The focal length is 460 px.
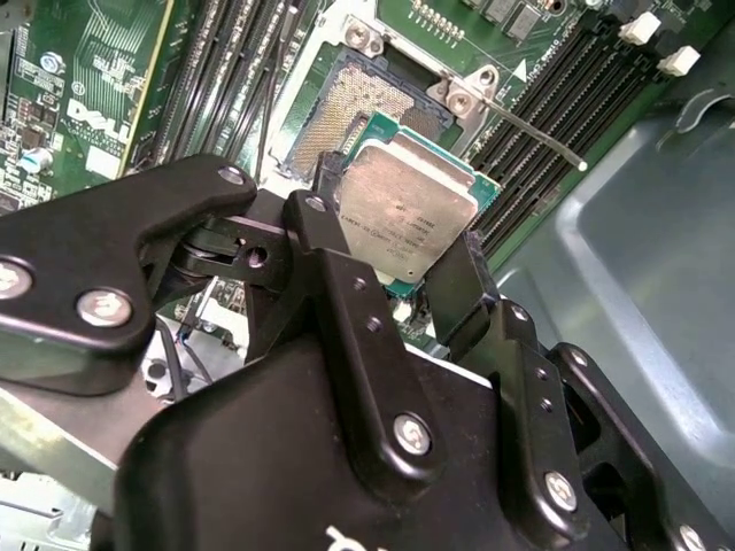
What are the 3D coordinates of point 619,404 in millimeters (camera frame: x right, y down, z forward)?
(63, 32, 112)

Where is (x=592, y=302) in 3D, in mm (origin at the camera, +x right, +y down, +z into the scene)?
(84, 11, 168)

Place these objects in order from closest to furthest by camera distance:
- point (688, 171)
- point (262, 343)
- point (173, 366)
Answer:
point (262, 343), point (688, 171), point (173, 366)

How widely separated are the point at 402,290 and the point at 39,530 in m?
0.228

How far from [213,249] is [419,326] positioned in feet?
0.480

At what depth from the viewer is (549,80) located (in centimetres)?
17.2

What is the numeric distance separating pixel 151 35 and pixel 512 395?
0.585 feet

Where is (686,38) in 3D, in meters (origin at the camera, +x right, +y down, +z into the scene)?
(0.120, -0.088, 0.168)

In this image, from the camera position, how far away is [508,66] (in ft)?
0.569

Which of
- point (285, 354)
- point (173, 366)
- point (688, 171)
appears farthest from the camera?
point (173, 366)

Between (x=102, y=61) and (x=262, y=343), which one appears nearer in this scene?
(x=262, y=343)

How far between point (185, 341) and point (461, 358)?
7.05 inches

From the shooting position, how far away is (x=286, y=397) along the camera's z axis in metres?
0.068

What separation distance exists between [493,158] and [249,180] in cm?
11.8

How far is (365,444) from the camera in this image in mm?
63

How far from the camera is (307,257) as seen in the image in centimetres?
9.6

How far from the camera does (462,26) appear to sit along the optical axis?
6.53 inches

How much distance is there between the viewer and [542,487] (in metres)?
0.070

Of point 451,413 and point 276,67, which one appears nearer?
point 451,413

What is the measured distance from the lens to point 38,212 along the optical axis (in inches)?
2.69

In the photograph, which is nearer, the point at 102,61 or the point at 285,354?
the point at 285,354

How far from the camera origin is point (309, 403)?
69 mm
